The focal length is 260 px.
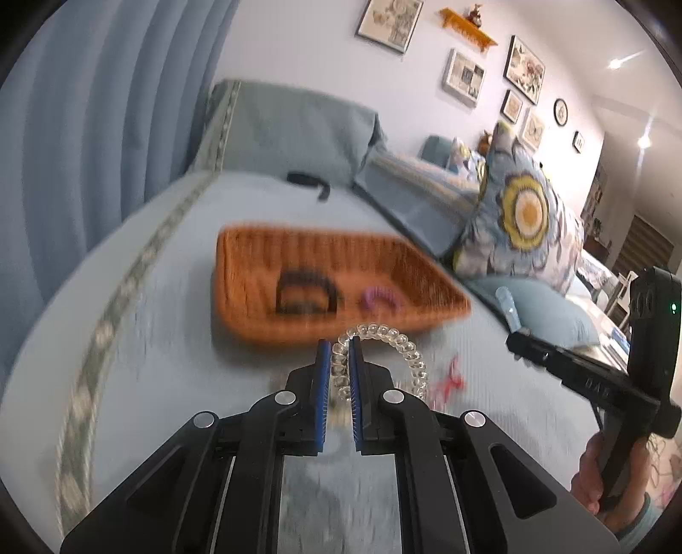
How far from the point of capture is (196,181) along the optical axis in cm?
74.3

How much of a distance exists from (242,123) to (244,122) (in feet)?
0.035

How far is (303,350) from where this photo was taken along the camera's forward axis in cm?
25.5

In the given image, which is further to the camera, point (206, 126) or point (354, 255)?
point (206, 126)

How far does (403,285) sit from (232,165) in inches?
37.42

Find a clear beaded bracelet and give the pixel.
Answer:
(405, 347)

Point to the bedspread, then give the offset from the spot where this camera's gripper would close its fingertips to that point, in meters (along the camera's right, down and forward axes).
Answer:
(149,341), offset (-0.187, 0.023, 0.071)

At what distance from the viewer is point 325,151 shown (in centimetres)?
108.5

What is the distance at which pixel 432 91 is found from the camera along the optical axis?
118.1cm

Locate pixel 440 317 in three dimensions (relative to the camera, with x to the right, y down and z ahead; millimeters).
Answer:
(105, 37, 262)

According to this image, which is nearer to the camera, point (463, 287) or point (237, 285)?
point (237, 285)

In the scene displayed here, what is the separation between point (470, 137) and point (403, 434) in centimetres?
187.5

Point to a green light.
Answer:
[673, 307]

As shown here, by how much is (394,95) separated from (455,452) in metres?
1.570

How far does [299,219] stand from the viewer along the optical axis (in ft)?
1.939

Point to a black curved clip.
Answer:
(307,292)

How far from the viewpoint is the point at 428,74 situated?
1110mm

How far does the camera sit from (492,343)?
1.217 feet

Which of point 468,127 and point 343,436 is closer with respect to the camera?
point 343,436

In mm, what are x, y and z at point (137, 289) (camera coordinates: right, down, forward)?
(-250, 10, 250)

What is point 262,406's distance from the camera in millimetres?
72
